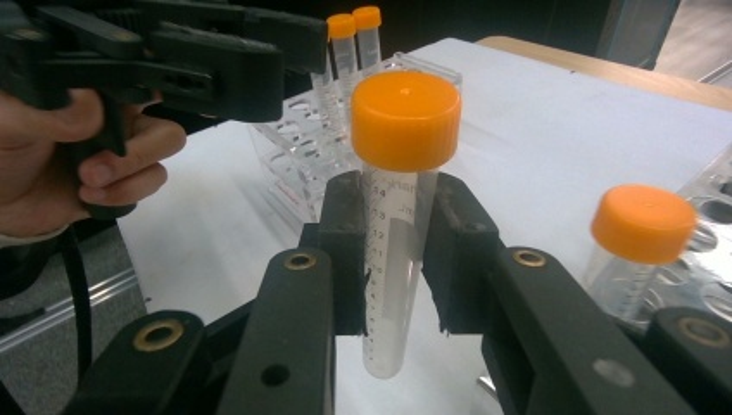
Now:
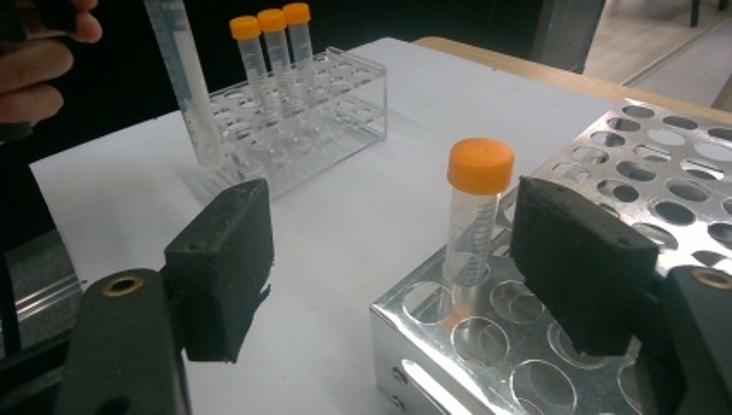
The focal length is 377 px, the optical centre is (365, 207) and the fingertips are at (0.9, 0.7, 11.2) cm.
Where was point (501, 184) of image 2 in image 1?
[671, 252]
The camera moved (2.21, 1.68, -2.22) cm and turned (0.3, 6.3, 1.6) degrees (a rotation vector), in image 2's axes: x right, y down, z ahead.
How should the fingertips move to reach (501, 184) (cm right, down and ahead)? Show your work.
In image 1: (671, 252)
Lens distortion: small
Without the rotation = (671, 252) rotated by (-0.3, -6.3, -1.6) degrees = (609, 243)
Shift in x = 609 - 501 = 108 px
Pixels from centre = 609 - 365 = 244 px
Depth = (focal length * move right - pixels from centre * move ahead) / shift = (377 * 2.21 - 244 * (-2.22)) / 108 = (833.17 - (-541.68)) / 108 = 1374.85 / 108 = 12.7 cm
Right of the camera = (x - centre x) * depth / focal length = (501 - 365) * 12.7 / 377 = 4.6 cm
Down from the camera = (y - centre y) * depth / focal length = (184 - 207) * 12.7 / 377 = -0.8 cm
From the fingertips = (right, down, depth) - fingertips = (4.6, -0.8, 12.7) - (0.9, 0.7, 11.2) = (3.7, -1.5, 1.5) cm
Would closing now pinch that exact spot? no
